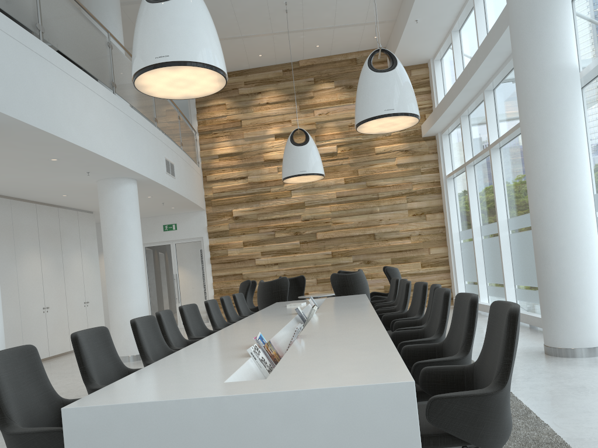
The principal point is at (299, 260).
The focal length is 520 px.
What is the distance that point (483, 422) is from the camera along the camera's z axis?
2.27 m

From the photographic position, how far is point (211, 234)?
13817 mm

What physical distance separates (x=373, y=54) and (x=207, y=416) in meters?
6.15

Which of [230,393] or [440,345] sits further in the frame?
[440,345]

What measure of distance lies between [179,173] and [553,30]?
7.70m

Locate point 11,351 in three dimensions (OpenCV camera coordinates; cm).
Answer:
(-150, 48, 271)

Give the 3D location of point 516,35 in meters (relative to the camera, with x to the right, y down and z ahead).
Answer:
(2.47, -2.54, 5.87)

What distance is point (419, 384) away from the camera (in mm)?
2865

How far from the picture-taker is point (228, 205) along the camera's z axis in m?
13.8

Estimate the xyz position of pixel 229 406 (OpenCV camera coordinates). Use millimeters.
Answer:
(-287, 608, 2149)

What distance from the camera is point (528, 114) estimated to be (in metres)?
5.81

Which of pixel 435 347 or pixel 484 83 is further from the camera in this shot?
pixel 484 83

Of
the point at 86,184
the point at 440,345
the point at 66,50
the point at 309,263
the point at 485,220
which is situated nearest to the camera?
the point at 440,345

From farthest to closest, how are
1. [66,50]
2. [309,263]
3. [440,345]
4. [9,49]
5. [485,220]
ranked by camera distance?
[309,263] > [485,220] > [66,50] > [9,49] > [440,345]

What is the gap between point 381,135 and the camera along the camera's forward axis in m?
13.2

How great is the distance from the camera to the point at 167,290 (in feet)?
46.3

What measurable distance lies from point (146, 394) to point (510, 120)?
27.6 ft

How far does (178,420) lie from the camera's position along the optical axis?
7.12ft

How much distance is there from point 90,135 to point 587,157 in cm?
612

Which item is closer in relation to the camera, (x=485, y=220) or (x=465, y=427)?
(x=465, y=427)

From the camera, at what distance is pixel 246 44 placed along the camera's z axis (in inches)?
482

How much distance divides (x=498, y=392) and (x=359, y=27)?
1143 cm

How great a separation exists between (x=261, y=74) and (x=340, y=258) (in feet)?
17.3
